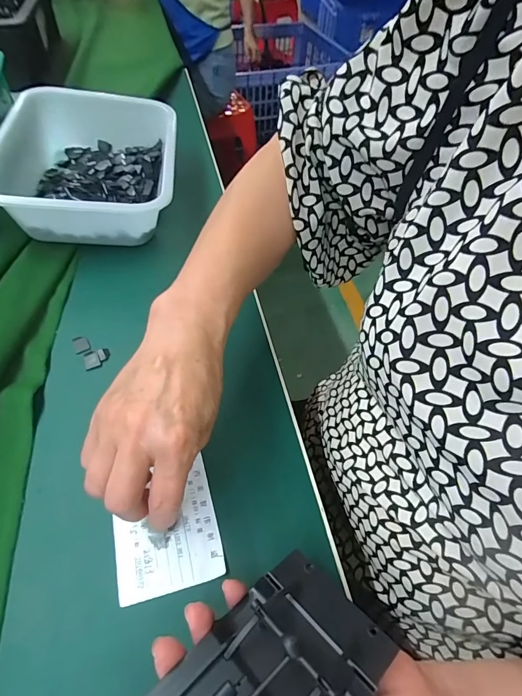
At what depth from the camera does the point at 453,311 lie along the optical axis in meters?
0.20

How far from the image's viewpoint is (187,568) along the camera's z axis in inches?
9.40

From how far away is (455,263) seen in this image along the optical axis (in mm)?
198

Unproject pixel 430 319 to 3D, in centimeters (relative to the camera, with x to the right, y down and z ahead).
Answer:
(9.0, -1.3, 20.6)

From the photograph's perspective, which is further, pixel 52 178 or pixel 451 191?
pixel 52 178

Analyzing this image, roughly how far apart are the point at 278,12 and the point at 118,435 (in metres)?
2.71

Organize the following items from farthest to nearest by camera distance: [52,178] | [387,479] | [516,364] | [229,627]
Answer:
[52,178]
[387,479]
[229,627]
[516,364]

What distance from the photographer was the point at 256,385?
0.33 meters

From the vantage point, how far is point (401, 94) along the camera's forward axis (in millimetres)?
248

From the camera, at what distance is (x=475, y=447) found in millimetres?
181

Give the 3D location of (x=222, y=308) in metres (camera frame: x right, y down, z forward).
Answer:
(-0.026, -0.024, 0.257)

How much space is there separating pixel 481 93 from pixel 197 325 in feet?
0.64

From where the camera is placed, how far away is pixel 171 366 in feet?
0.74

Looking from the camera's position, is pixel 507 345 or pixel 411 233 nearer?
pixel 507 345

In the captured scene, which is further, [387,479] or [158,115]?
[158,115]

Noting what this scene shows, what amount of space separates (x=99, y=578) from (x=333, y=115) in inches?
13.38

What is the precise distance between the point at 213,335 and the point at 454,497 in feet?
0.55

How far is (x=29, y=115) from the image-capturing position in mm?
490

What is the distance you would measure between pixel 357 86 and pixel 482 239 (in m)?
0.15

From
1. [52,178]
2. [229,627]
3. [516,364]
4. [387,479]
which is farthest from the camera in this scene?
[52,178]

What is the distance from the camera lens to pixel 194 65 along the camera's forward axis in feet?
3.77

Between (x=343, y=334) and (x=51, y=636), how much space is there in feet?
3.66

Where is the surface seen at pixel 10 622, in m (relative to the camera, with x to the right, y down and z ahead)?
(-0.155, 0.170, 0.216)
